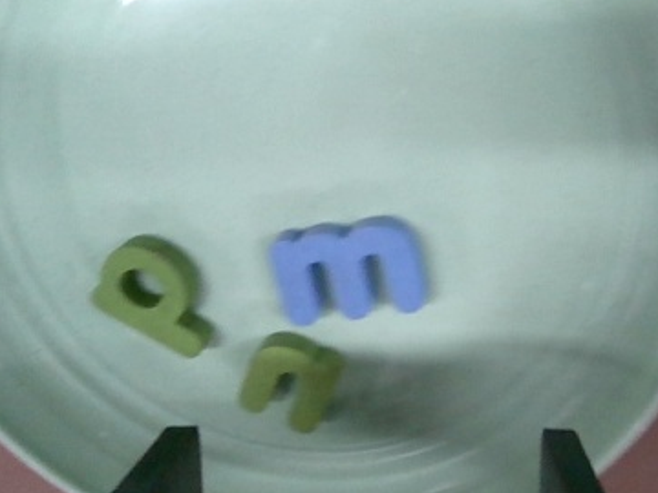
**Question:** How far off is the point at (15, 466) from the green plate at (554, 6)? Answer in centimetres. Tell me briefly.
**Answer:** Estimated: 21.0 cm.

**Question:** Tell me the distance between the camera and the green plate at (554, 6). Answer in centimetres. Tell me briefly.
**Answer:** It's about 14.8 cm away.

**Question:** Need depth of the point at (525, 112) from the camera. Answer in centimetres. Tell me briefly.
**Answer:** Somewhere near 15.9 cm.

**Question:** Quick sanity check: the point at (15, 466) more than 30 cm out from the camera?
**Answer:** No

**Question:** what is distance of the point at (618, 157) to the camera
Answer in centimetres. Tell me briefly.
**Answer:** About 15.5 cm from the camera.

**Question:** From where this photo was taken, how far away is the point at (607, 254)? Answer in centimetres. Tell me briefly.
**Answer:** Around 16.3 cm.

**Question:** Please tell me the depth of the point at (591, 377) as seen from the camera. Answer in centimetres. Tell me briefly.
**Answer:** It's about 16.8 cm away.

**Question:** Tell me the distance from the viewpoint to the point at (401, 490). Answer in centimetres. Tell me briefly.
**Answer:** Somewhere near 19.2 cm.

